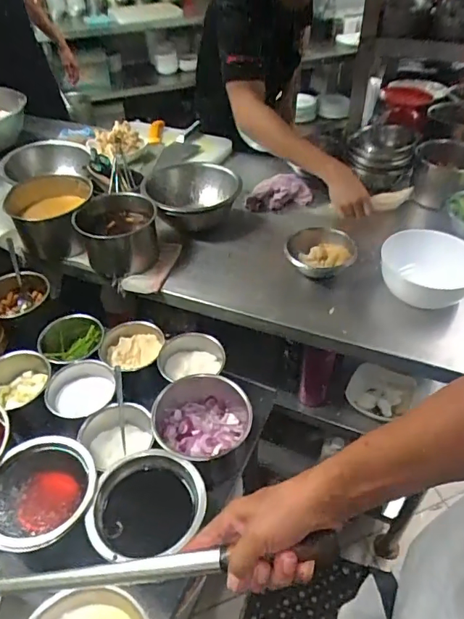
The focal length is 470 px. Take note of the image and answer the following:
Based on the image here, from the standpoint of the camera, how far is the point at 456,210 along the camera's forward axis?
1.039 m

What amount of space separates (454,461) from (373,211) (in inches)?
29.94

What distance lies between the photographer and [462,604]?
1.031ft

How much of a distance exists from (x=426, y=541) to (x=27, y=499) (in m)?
0.520

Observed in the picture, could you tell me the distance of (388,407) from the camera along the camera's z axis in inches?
43.57

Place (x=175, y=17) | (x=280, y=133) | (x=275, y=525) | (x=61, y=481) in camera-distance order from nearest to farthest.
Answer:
(x=275, y=525) → (x=61, y=481) → (x=280, y=133) → (x=175, y=17)

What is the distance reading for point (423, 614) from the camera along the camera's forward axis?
0.360 m

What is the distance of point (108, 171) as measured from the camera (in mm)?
1173

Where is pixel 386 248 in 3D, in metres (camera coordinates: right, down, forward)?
(0.306, -0.121, 0.925)

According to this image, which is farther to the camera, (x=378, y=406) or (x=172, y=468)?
(x=378, y=406)

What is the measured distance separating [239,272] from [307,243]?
0.534ft

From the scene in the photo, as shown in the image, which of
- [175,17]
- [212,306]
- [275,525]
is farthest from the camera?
[175,17]

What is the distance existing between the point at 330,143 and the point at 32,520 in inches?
43.22

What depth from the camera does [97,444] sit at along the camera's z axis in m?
0.766

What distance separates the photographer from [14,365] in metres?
0.851

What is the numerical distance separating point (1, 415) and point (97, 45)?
2.347m

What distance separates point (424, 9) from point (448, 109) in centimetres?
38.7

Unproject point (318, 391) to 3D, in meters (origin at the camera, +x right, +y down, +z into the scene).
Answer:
(0.209, 0.197, 1.131)

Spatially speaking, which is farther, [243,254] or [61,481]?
[243,254]

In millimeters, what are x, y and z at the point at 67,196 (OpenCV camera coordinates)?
(-403, -277, 1144)

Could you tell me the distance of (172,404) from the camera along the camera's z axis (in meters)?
0.825

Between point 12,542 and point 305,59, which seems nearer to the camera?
point 12,542

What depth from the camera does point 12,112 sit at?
1.468 m
